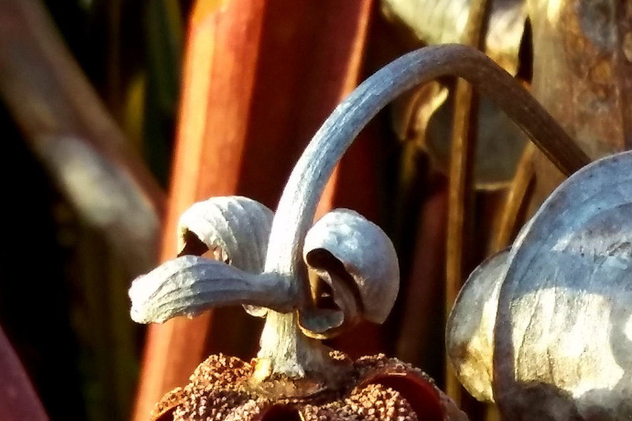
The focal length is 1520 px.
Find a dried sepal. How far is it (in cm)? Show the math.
Position in the image: (203, 289)
Opposite edges: (129, 292), (290, 287)
Size in the image = sqrt((290 - 129)^2 + (292 - 287)^2) = 161 px
Real size: about 1.0 cm
Distance = focal length * real size / size in the image = 1520 * 1.0 / 161 = 9.4 cm
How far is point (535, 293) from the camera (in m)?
0.11
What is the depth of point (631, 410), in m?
0.11
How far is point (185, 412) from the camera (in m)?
0.10
